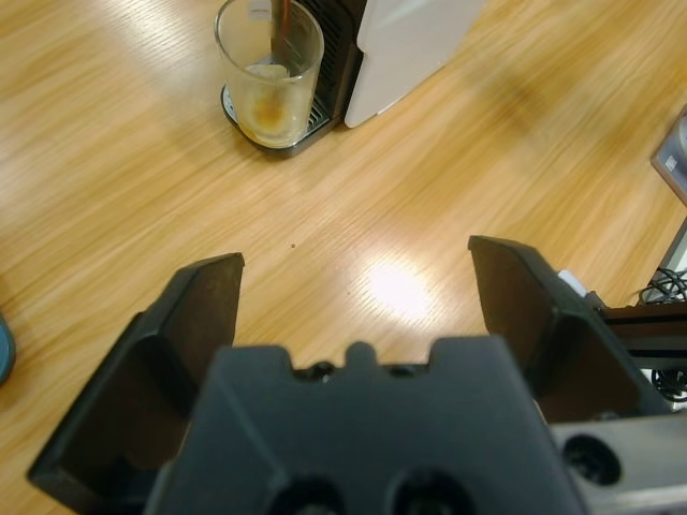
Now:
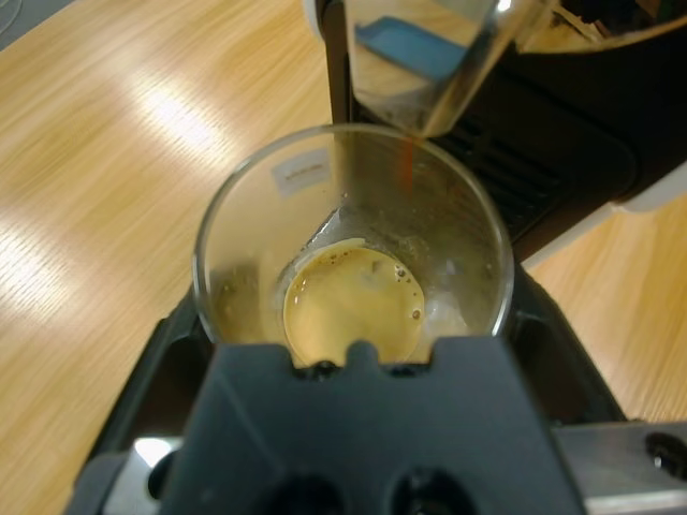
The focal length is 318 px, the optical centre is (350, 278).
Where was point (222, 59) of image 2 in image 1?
out of view
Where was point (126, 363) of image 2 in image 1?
[128, 110]
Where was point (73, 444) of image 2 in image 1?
[90, 143]
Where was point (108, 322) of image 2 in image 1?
[119, 86]
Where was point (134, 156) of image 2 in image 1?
out of view
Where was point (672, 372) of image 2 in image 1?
[425, 195]
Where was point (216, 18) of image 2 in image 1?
out of view
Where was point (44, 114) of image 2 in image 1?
out of view
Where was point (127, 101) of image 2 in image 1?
out of view
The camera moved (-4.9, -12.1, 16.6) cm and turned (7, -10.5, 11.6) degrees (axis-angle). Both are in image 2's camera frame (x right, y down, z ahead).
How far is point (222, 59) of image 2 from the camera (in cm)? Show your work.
In image 1: out of view, so can't triangulate
Estimated depth ≈ 24.0 cm
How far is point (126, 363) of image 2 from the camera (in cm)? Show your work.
In image 1: (128, 110)
Lens distortion: small
Corrected for the turn = (128, 110) rotated by (-7, 10.5, -11.6) degrees = (192, 206)
Disparity in y = 206 − 363 = -157 px
Pixels from centre = 206 − 278 = -72 px
Depth = (focal length × move down − pixels from centre × move ahead) ÷ disparity = (318 × (-12.1) − (-72) × 16.6) ÷ (-157) = (-3847.8 − (-1195.2)) ÷ (-157) = -2652.6 ÷ (-157) = 16.9 cm
